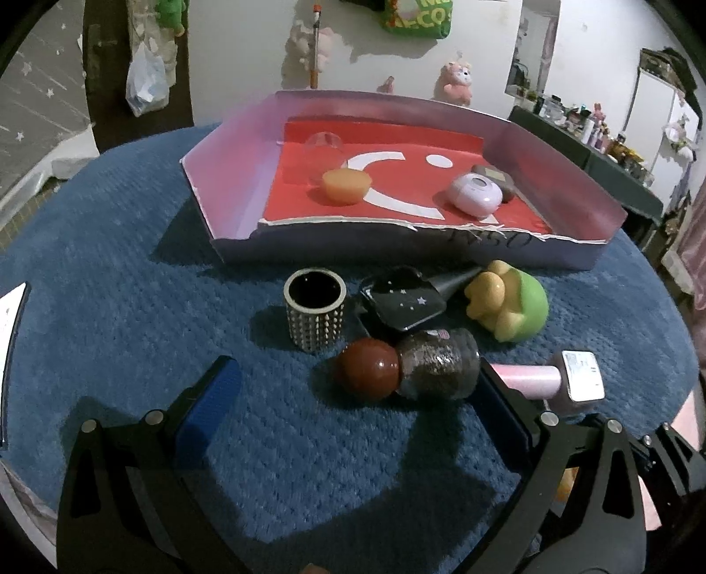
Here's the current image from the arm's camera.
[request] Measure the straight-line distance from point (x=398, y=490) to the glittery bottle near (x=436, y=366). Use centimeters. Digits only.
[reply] 5.2
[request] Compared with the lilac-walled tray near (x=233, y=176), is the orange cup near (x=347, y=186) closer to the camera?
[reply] No
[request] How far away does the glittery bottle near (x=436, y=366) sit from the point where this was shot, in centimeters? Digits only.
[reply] 9.5
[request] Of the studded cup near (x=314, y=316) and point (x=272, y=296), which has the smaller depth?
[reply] studded cup near (x=314, y=316)
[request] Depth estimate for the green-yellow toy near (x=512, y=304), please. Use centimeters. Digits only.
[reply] 11.4
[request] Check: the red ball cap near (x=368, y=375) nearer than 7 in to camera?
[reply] Yes
